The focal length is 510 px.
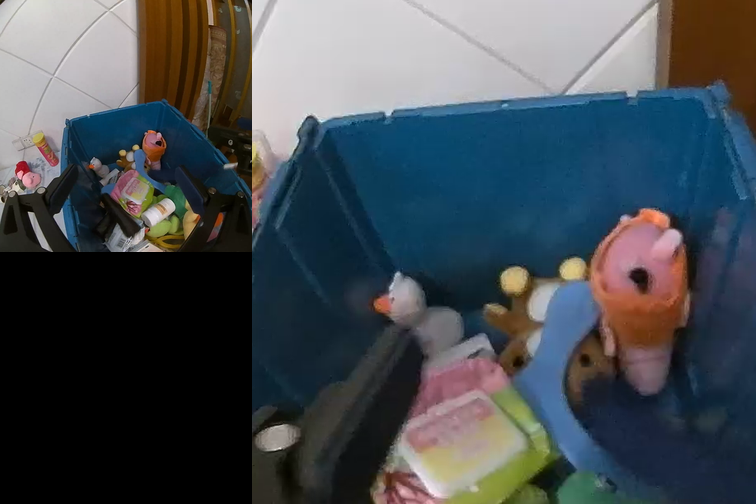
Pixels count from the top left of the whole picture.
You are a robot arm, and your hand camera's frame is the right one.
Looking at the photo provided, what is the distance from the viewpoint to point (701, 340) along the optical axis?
1.520 feet

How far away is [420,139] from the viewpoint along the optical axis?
18.94 inches

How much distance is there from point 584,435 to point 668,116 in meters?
0.294

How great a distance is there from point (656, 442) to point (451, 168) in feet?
1.123

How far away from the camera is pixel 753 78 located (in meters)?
0.548

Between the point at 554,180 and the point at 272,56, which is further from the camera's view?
the point at 272,56

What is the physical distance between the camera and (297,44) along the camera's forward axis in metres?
0.622

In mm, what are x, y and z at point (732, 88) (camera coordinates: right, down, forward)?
(280, -201, 562)

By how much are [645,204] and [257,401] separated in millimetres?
408

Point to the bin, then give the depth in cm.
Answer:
[509,156], 48.7 cm

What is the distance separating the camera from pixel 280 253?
389 mm

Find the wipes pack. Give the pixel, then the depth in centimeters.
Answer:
[461,445], 35.1 centimeters

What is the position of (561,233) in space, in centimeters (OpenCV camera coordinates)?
(6.2, -2.0, 55.1)

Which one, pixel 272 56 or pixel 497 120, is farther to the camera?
pixel 272 56

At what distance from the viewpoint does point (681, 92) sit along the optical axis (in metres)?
0.431

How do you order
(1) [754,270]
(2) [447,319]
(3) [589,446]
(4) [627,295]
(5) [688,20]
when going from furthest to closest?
1. (2) [447,319]
2. (5) [688,20]
3. (4) [627,295]
4. (3) [589,446]
5. (1) [754,270]

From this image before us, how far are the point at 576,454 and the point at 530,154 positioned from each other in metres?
0.278

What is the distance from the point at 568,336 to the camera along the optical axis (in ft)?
1.617

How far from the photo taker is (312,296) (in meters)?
0.425
